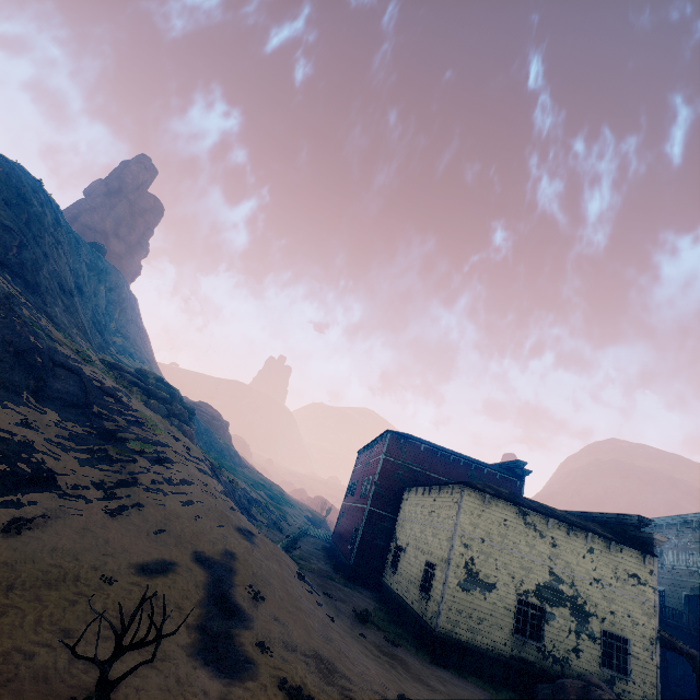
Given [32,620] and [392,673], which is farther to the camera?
[392,673]

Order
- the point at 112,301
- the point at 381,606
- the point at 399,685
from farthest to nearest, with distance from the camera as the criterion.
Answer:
the point at 112,301, the point at 381,606, the point at 399,685

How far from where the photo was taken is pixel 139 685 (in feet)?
21.1

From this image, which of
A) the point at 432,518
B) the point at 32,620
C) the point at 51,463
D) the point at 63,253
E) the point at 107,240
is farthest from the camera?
the point at 107,240

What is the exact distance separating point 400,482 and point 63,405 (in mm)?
22384

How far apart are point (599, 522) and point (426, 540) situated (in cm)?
1069

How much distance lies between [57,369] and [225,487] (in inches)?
471

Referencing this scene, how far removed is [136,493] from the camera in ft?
46.1

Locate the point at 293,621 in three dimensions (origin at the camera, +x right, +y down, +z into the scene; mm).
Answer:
(-1798, 8676, 11172)

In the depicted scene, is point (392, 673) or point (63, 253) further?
point (63, 253)

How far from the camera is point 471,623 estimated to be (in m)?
15.0

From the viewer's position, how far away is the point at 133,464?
1585 centimetres

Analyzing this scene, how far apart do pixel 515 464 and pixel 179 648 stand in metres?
29.6

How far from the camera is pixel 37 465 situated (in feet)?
40.3

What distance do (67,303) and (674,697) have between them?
54643 mm

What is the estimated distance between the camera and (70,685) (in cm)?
587

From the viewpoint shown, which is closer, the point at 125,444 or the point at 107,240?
the point at 125,444

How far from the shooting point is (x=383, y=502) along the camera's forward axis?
1068 inches

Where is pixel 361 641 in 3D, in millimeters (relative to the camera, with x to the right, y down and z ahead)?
(433, 10989, 13195)

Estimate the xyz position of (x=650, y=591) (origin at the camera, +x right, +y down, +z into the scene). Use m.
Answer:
(14.15, 11.37, 16.50)

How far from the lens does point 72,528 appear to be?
10.8 m

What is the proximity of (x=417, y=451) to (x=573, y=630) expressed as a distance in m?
14.8

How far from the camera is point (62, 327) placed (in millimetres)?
26484
